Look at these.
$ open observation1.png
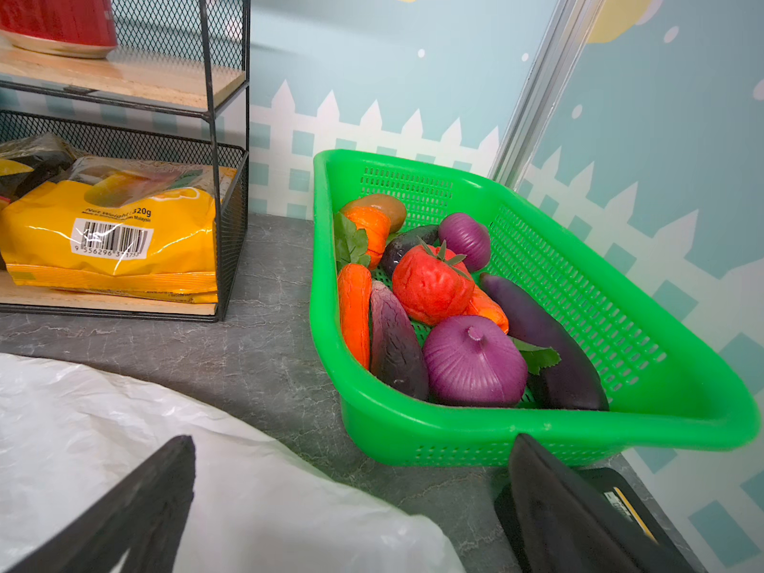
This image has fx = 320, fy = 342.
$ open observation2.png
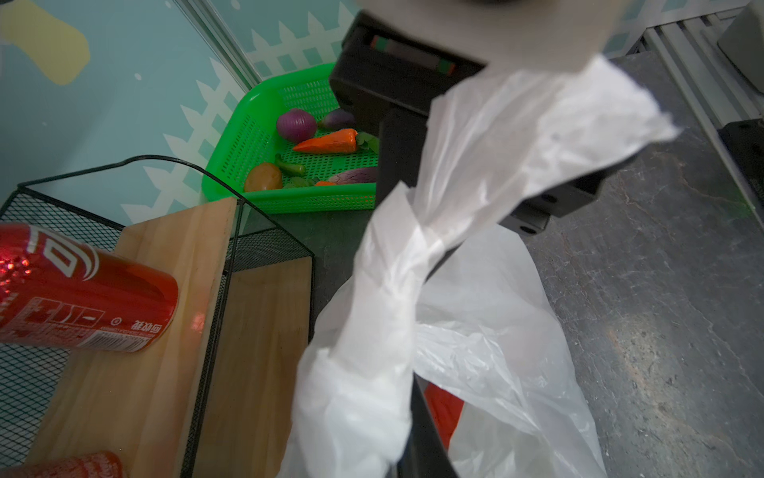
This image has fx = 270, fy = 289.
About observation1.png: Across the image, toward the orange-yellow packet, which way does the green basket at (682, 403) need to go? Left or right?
left
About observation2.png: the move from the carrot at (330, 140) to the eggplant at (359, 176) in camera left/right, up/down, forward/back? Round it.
6 cm right; 7 cm down; 6 cm back
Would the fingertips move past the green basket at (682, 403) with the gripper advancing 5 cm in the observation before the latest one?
no
